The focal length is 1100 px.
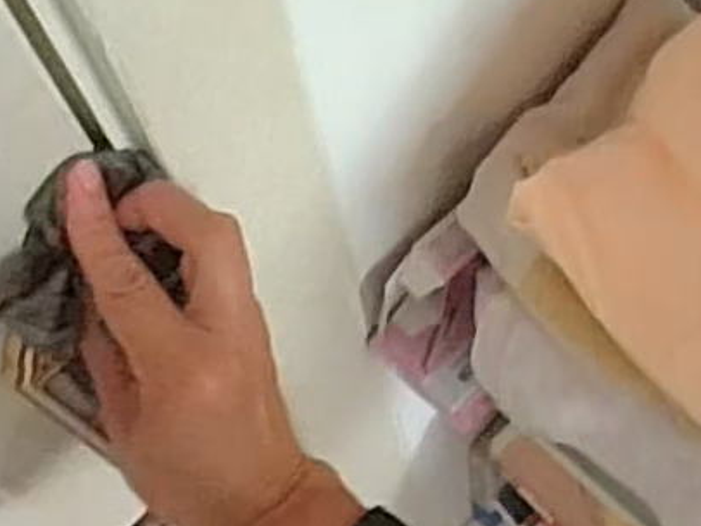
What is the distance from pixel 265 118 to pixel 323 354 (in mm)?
235

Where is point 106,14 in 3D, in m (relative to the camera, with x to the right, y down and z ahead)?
(-0.071, -0.073, 0.329)

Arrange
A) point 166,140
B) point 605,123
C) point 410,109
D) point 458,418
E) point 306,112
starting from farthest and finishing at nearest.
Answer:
point 458,418 > point 605,123 > point 410,109 > point 306,112 > point 166,140

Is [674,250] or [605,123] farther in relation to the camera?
[605,123]

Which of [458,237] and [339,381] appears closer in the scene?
[458,237]

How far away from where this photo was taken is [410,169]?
56.2 cm

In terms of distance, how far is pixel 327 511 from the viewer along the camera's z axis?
43.2 cm

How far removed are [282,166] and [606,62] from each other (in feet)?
0.764

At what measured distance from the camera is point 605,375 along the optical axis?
51.8 cm

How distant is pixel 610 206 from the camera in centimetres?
50.4

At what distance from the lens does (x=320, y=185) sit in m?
0.490

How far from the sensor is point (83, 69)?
360 mm

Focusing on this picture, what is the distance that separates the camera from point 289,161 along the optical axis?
18.14 inches

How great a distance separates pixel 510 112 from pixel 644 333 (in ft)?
0.560

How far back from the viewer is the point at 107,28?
33.4 centimetres

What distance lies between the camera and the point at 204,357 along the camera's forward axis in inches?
15.15

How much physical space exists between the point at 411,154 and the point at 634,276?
0.433 ft

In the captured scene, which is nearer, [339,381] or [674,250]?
[674,250]

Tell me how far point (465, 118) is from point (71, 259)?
24.8 centimetres

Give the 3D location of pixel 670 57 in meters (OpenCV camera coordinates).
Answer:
(0.162, -0.104, 0.538)

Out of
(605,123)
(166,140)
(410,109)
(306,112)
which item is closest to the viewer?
(166,140)

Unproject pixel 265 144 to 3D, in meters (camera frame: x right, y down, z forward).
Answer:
(-0.033, -0.047, 0.438)
